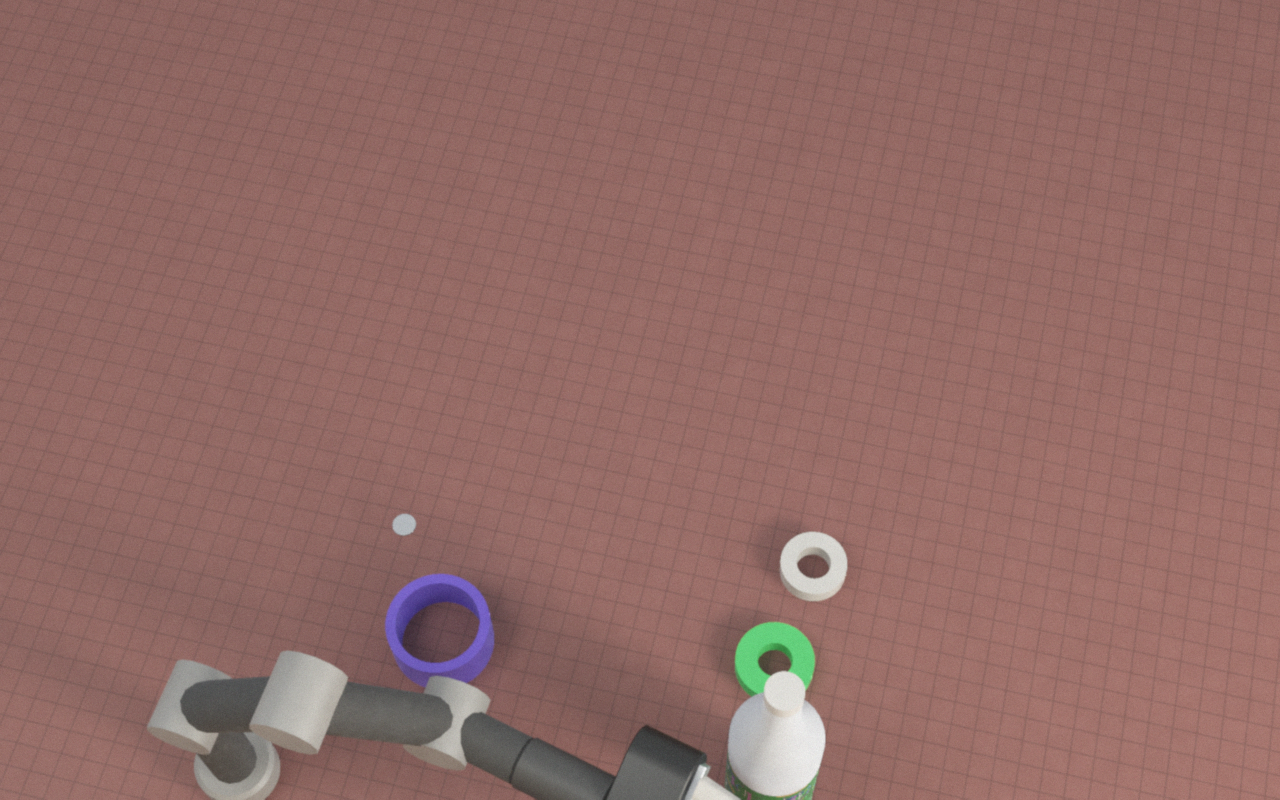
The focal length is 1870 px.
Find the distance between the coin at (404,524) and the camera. The camera is 1.77 m from the coin at (404,524).
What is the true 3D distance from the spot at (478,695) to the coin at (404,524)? 0.31 m or so.
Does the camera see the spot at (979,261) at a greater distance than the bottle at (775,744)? Yes.
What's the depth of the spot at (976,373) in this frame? Looks like 1.83 m.
